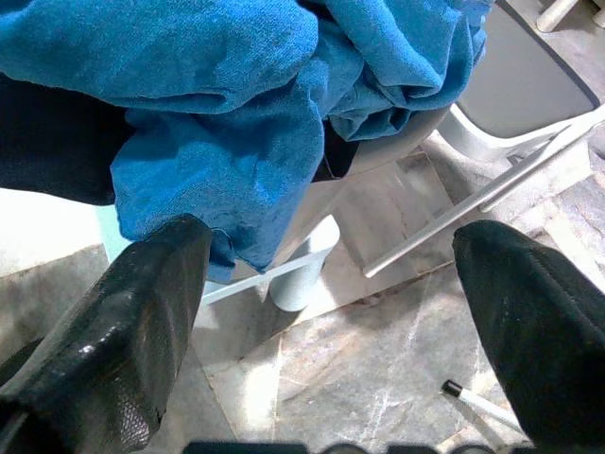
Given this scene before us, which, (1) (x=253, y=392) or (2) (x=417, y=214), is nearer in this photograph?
(1) (x=253, y=392)

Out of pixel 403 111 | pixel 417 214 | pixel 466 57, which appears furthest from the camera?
pixel 417 214

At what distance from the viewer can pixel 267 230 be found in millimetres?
146

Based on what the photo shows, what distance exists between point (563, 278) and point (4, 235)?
32.86 inches

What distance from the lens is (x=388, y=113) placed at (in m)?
0.186

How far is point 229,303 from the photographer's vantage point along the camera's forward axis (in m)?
0.702

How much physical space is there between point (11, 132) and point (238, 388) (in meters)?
0.601

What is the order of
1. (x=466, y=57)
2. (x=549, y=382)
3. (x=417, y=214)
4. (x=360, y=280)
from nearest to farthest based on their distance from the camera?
(x=549, y=382) → (x=466, y=57) → (x=360, y=280) → (x=417, y=214)

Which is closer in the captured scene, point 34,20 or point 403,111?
point 34,20

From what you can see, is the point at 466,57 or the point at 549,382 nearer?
the point at 549,382

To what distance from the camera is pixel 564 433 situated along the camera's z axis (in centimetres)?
6.4

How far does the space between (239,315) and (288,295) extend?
4.01 inches

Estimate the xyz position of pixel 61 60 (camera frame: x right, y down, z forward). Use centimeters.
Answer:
(-5.6, -3.8, 8.8)

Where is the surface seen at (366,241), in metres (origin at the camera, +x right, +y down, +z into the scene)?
(0.138, 0.040, 0.833)

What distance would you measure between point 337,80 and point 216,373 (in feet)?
2.028

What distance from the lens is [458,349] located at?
762 millimetres

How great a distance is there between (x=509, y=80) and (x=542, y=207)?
563 mm

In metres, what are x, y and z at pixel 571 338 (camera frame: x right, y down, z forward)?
(0.042, 0.018, 0.060)

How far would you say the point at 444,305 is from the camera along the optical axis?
80.3cm

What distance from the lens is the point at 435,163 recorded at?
0.984 m

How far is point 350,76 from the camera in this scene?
134 millimetres

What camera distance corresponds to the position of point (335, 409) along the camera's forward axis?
0.660m

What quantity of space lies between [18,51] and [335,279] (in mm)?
719
